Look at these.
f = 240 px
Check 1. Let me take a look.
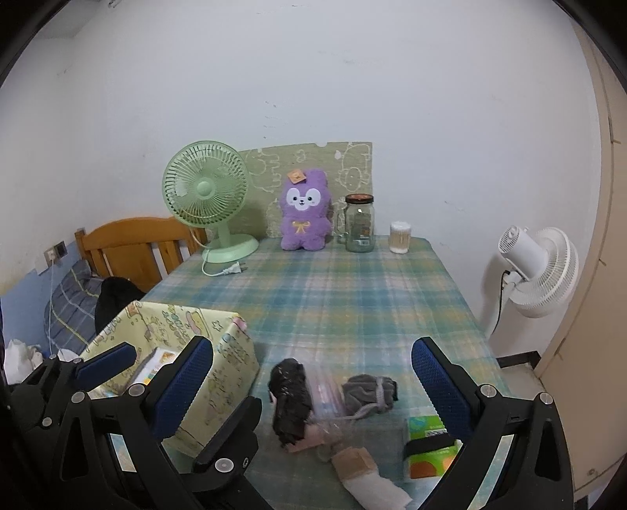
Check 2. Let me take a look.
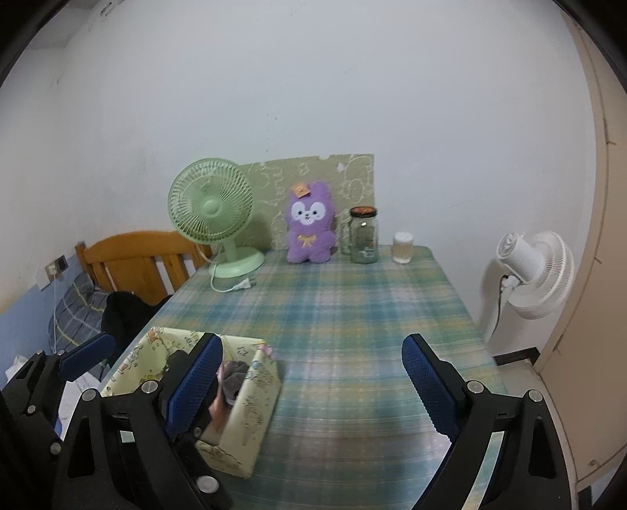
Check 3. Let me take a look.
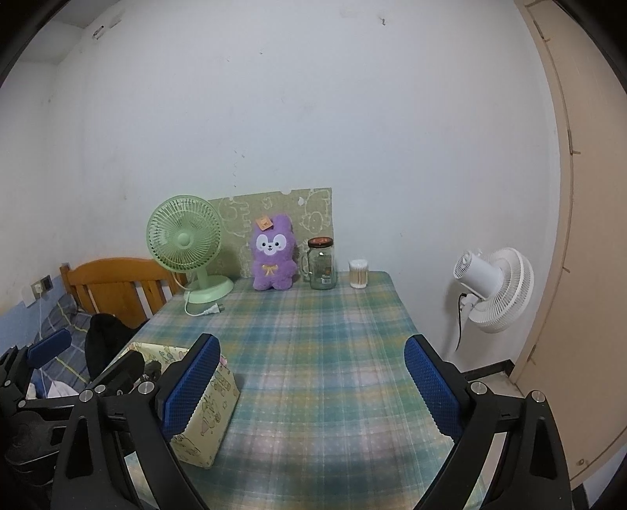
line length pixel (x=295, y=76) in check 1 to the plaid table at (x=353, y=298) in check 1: 62cm
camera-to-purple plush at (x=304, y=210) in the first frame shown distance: 61cm
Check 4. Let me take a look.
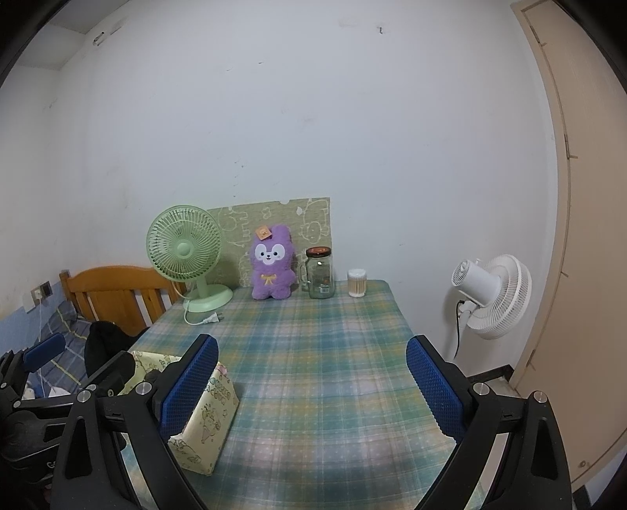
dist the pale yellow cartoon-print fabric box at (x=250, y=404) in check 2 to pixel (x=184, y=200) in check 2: 48cm
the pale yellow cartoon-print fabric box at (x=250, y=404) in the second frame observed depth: 22cm
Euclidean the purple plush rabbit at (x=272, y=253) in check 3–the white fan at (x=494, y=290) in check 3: 70cm
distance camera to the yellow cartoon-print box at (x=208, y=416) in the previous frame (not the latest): 25cm
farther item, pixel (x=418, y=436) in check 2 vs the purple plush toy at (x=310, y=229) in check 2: the purple plush toy at (x=310, y=229) in check 2
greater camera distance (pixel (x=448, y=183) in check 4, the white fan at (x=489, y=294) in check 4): pixel (x=448, y=183) in check 4
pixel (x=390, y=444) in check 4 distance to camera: 27cm
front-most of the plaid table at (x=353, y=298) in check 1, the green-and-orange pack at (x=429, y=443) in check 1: the green-and-orange pack
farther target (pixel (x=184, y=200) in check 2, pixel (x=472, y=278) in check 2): pixel (x=472, y=278) in check 2
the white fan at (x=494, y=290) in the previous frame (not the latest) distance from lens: 59cm
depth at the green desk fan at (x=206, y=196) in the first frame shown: 50cm
